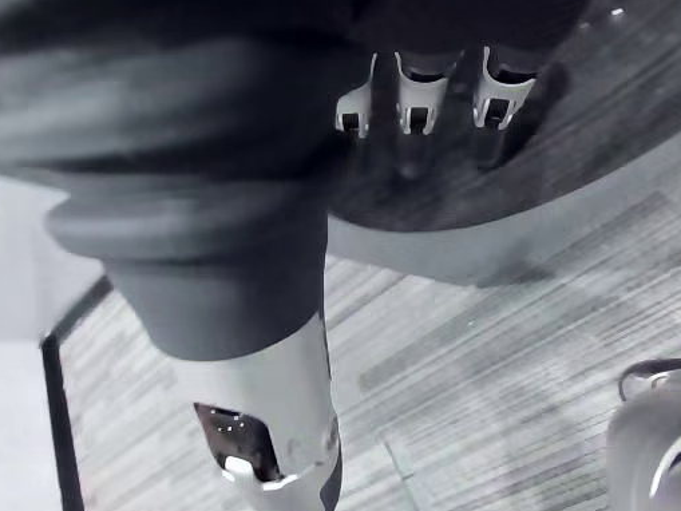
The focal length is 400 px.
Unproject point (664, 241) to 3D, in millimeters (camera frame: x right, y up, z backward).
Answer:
(393, 17, -483)

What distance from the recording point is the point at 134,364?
1.09 meters

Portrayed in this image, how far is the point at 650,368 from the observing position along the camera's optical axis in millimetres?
474

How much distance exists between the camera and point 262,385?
61 mm

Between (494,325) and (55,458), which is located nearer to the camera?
(494,325)

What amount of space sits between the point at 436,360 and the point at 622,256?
28.9cm

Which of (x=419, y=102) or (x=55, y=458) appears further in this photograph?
(x=55, y=458)

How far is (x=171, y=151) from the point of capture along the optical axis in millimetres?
43

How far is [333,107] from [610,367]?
1.900 ft

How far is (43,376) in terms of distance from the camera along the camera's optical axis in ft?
4.10

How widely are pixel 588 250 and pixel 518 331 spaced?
14.1cm

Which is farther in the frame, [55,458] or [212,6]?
[55,458]

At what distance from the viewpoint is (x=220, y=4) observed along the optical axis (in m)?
0.04

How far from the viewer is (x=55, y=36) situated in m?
0.04

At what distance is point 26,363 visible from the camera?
1.22 m

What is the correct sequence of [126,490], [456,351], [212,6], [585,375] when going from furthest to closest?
[126,490] → [456,351] → [585,375] → [212,6]

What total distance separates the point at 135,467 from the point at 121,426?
118mm

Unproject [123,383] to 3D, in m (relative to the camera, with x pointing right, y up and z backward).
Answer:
(-0.568, -0.333, -1.112)

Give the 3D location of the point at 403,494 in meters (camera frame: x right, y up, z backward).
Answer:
(0.095, -0.362, -0.630)

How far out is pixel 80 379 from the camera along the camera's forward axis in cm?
124.4

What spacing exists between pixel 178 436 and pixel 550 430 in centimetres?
78.5

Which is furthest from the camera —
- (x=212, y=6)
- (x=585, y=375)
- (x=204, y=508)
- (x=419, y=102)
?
(x=204, y=508)

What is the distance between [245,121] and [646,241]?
595 mm
